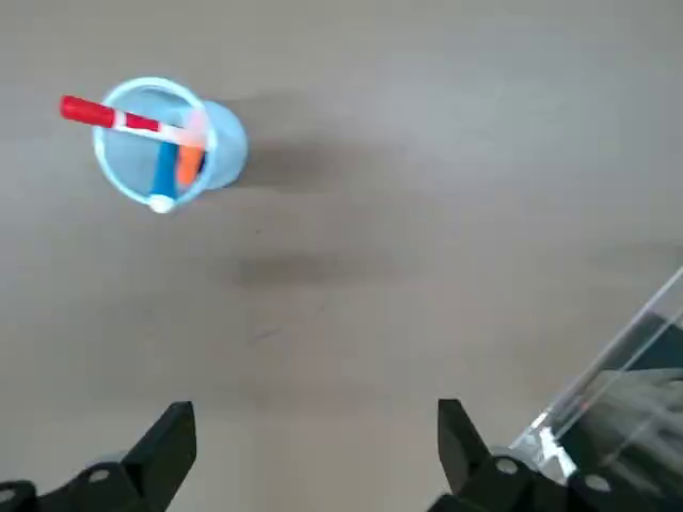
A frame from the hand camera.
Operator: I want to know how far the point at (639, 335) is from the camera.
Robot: 398 mm
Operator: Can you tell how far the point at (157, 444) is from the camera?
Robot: 114 mm
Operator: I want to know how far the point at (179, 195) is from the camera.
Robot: 307 mm
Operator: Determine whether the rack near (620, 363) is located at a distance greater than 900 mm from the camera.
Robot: no
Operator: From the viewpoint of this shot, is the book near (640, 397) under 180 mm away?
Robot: no
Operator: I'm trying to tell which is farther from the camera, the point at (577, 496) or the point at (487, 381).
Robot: the point at (487, 381)
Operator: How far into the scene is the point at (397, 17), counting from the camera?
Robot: 352 mm
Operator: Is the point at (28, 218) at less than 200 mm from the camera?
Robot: no
